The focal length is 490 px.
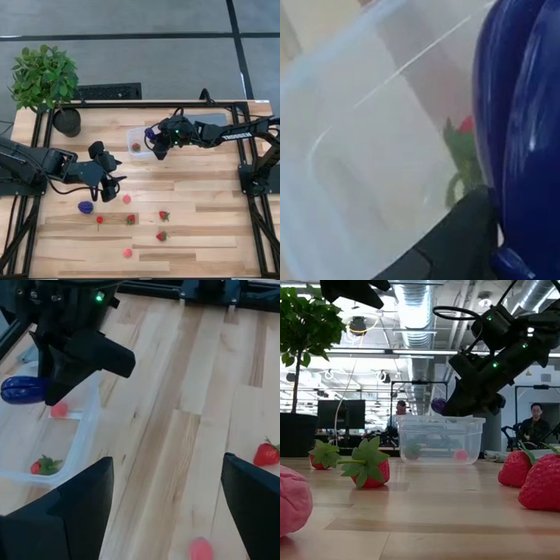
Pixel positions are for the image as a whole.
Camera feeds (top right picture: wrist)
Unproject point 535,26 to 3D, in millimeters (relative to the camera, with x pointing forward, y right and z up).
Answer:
(83, 20, 20)

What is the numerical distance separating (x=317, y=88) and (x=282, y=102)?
0.040 ft

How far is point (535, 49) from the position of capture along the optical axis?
0.081m

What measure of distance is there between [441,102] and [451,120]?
0.013 metres

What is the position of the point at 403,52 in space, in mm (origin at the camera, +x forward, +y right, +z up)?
(183, -6, 32)

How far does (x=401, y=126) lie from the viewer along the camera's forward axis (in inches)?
10.02

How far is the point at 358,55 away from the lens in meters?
0.176

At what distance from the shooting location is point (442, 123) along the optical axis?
245 millimetres

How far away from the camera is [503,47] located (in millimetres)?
88

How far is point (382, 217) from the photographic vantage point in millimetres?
234

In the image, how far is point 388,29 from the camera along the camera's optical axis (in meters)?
0.176

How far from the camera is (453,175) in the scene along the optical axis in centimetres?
22.9

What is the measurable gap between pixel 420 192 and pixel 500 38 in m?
0.151

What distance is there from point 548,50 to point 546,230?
1.19 inches

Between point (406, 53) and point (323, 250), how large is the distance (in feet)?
0.347

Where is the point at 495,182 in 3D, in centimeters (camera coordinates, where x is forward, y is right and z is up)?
(8.7, 1.4, -0.8)

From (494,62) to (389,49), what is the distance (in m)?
0.097

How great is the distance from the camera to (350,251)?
0.232 metres
